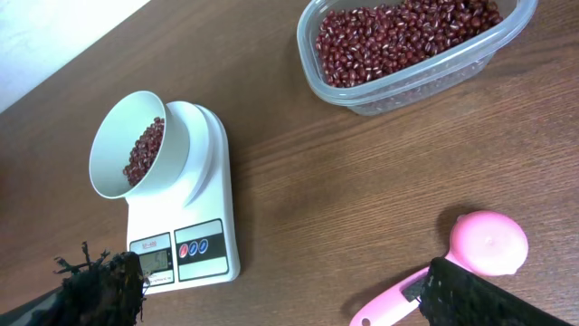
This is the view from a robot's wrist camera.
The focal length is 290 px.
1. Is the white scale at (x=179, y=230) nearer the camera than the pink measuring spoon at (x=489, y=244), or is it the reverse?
the pink measuring spoon
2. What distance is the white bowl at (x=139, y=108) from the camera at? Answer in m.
approx. 0.344 m
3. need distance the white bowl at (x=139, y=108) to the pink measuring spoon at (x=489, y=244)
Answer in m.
approx. 0.364 m
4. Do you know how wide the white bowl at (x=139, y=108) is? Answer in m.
approx. 0.118 m
